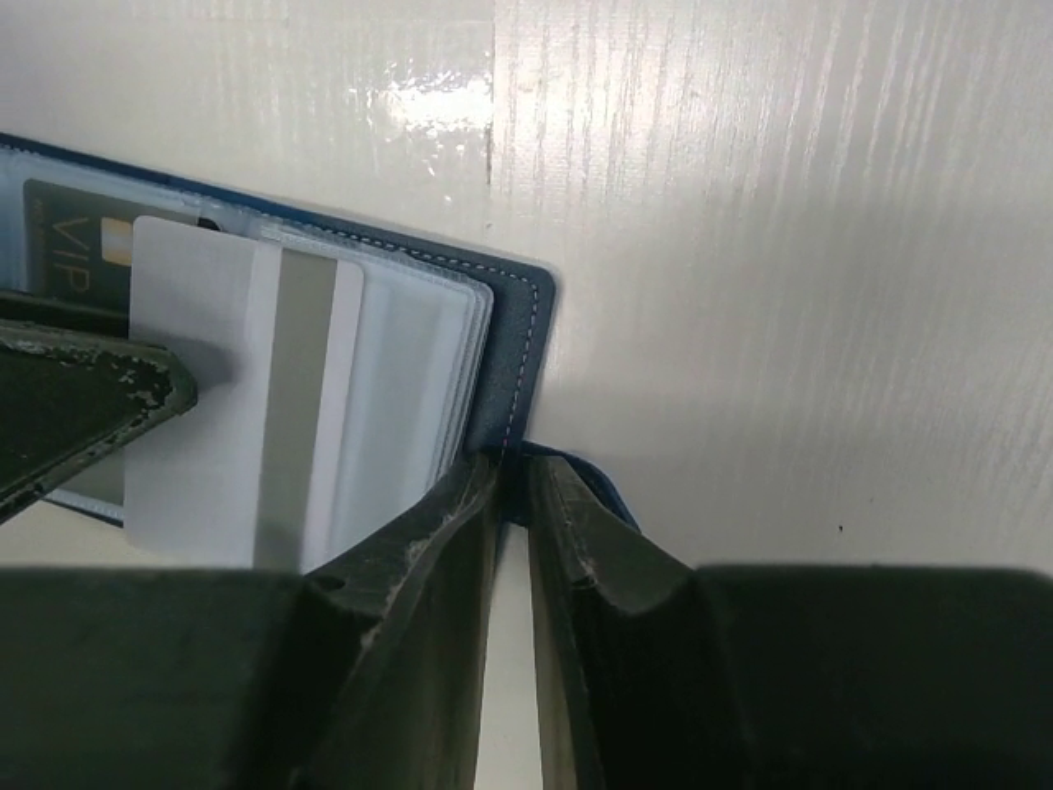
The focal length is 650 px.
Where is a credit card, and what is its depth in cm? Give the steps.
Position in the image: (78, 231)
Edges: (88, 303), (112, 198)
Size in pixels = sqrt((112 - 88)^2 + (303 - 198)^2) = 108 px
Physical size: about 2.8 cm
Distance from the camera = focal length * physical size / size in pixels = 650 * 2.8 / 108 = 16.9 cm
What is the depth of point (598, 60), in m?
0.133
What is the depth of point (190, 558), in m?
0.174
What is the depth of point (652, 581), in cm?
7.5
